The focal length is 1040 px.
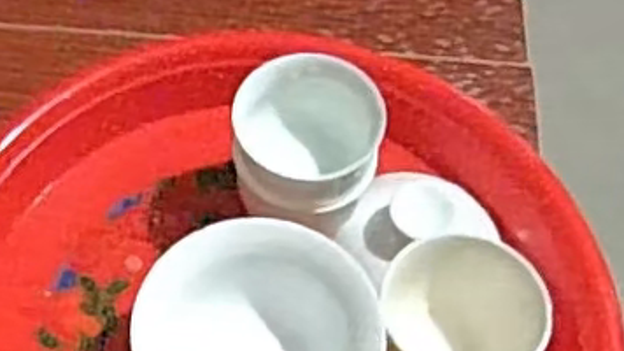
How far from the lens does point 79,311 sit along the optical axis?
40.5cm

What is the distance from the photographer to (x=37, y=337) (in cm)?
39.5

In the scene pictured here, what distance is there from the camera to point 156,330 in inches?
13.91

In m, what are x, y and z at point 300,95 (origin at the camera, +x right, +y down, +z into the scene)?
(-0.004, -0.031, 0.404)

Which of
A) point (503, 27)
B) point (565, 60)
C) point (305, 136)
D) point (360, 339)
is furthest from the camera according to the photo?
point (565, 60)

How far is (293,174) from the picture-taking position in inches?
15.30

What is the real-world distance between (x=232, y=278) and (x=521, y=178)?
125 millimetres

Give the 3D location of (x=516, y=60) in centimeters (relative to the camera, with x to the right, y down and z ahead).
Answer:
(9.3, -5.3, 48.9)

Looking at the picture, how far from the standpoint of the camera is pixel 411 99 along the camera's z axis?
1.448 feet

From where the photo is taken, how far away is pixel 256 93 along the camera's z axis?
1.283ft

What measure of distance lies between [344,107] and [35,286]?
0.459ft

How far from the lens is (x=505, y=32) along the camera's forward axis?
50.1cm

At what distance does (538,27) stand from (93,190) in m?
1.083

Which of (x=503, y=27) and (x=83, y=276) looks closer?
(x=83, y=276)

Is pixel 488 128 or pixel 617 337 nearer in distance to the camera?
pixel 617 337

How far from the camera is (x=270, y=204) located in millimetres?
391

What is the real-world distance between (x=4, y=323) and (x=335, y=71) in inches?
6.28

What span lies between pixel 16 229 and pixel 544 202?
0.691ft

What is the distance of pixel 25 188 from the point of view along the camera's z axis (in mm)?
424

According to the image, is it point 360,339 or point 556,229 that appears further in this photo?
point 556,229

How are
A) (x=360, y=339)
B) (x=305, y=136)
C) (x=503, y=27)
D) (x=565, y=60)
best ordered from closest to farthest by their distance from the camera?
(x=360, y=339) < (x=305, y=136) < (x=503, y=27) < (x=565, y=60)

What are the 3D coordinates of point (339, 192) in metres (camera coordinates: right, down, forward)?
(0.010, 0.006, 0.390)

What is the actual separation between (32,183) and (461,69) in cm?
20.2
